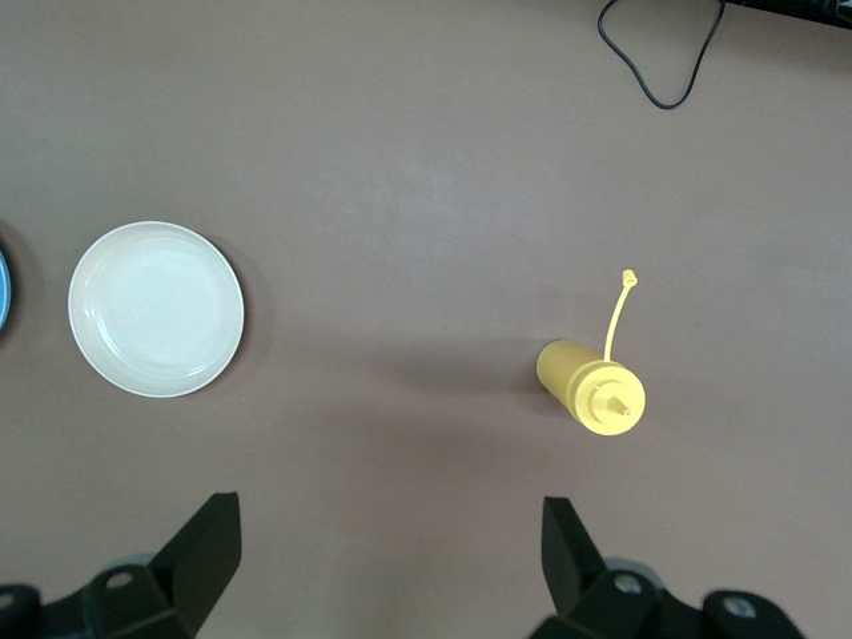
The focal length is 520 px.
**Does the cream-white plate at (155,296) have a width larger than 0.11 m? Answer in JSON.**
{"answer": true}

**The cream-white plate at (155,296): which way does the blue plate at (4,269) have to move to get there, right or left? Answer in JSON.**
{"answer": "right"}

